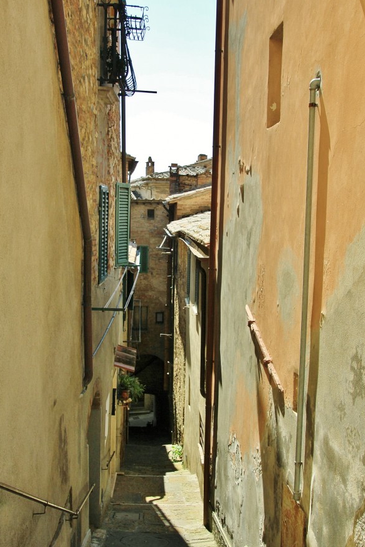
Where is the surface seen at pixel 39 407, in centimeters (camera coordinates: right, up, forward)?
(-119, -112, 495)

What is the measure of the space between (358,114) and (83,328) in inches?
199

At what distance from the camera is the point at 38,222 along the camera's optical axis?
15.7 feet

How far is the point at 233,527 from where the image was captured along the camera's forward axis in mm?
7155

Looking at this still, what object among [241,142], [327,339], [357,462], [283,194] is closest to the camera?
[357,462]

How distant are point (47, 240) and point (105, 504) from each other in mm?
6918

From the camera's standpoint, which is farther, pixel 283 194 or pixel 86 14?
pixel 86 14

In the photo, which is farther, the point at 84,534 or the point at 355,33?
the point at 84,534

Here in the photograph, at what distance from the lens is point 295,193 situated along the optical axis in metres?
4.41

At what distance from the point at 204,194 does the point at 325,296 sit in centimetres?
1800

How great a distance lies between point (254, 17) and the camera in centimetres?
605

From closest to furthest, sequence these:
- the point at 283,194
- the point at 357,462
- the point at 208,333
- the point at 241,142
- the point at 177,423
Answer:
the point at 357,462 < the point at 283,194 < the point at 241,142 < the point at 208,333 < the point at 177,423

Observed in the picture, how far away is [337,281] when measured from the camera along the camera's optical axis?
3.44m

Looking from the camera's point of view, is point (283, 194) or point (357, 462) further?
point (283, 194)

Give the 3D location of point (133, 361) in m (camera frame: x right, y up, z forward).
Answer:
(-1.11, -1.97, 13.34)

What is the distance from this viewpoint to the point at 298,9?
171 inches

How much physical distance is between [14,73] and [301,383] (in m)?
2.86

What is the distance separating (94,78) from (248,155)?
11.6 feet

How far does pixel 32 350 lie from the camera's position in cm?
467

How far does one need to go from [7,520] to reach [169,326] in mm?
21723

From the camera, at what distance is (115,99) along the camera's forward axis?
995cm

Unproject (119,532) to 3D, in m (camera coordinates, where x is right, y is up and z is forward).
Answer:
(-1.01, -4.17, 9.53)

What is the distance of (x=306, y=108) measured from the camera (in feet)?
13.6
